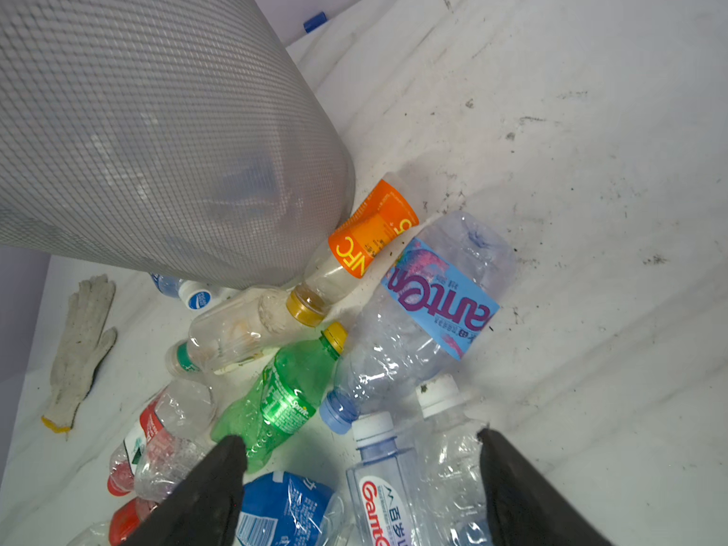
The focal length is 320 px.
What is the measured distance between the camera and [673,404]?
0.688 feet

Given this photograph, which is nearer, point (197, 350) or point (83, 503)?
point (197, 350)

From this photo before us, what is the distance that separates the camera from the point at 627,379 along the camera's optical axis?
222 millimetres

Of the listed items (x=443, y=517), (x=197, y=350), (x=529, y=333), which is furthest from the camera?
(x=197, y=350)

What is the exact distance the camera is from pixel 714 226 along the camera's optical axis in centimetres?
22.1

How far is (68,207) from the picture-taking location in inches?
6.44

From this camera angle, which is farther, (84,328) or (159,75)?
(84,328)

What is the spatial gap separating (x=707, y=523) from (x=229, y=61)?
14.86 inches

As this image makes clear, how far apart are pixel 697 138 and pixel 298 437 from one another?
0.401 metres

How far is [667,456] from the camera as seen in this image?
20.5 centimetres

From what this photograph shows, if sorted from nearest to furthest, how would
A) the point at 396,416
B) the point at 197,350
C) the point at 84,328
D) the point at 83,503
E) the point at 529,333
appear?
the point at 529,333 → the point at 396,416 → the point at 197,350 → the point at 83,503 → the point at 84,328

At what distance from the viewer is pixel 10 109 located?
12.2 centimetres

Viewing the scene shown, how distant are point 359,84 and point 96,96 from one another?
0.310 m

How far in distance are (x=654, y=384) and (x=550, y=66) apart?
0.855ft

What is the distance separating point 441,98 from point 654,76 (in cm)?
17.2

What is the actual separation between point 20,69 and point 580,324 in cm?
33.4

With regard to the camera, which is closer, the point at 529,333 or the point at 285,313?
the point at 529,333

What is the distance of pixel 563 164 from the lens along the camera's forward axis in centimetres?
27.1

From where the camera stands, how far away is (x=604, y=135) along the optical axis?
0.263 m

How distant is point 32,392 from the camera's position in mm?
547

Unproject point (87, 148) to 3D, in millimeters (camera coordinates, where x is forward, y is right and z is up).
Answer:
(149, -133, 56)

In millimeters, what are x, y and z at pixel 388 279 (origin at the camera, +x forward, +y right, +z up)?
(264, 20, -5)

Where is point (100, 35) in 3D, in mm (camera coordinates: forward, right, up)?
(131, -112, 94)
